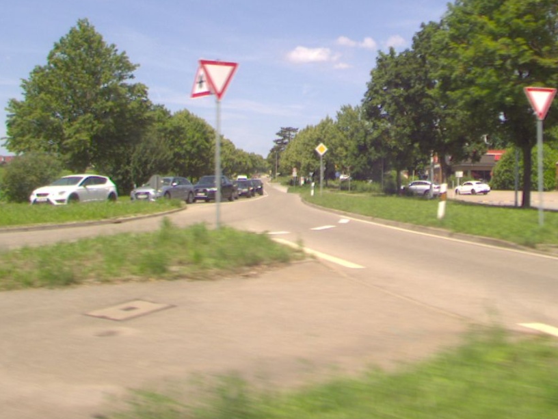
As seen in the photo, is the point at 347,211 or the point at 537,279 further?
the point at 347,211

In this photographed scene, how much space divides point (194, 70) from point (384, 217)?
391 inches

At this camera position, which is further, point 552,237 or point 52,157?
point 52,157

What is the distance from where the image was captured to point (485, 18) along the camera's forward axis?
77.5 ft

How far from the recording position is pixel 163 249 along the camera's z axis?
29.0 feet

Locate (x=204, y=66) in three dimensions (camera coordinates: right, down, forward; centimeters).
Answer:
(-138, -255, 1241)

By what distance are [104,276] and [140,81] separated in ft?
126

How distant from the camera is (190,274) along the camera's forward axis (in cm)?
870

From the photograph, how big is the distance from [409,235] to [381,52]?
3823 cm

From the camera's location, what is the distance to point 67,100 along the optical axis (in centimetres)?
4408

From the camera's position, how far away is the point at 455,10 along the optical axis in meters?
26.8

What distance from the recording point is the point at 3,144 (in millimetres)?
42719

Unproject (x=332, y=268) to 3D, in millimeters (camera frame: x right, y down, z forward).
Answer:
(772, 793, 9506)

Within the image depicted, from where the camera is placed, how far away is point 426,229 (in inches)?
698

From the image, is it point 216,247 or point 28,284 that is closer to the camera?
point 28,284

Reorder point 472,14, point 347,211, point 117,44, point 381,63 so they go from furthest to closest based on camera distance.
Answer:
point 381,63
point 117,44
point 472,14
point 347,211

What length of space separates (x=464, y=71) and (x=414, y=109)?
51.6 ft

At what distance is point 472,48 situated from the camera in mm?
24700

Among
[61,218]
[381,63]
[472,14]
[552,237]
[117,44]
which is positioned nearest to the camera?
[552,237]

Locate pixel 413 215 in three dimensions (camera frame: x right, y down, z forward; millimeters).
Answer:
(3990, 161, 19670)

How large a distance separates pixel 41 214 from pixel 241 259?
11821 mm

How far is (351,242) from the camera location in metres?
14.3

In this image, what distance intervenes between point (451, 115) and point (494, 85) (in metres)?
17.9
